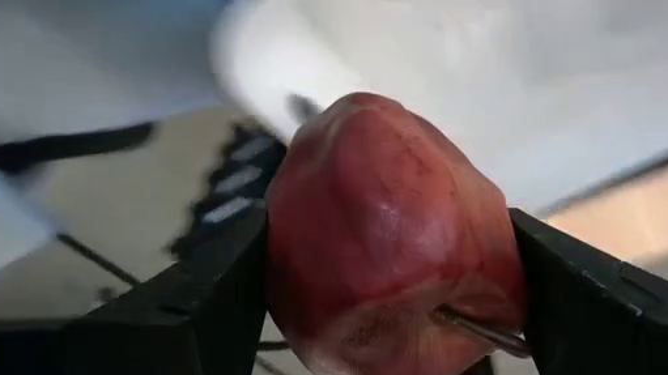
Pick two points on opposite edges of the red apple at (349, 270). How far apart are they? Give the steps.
Physical size ≈ 5.7 cm
Endpoints: (274, 320), (488, 179)
Size in the image = √((488 − 274)² + (320 − 179)²) = 256 px
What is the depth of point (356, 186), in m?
0.083
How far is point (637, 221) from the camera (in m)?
0.297
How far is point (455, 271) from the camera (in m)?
0.079
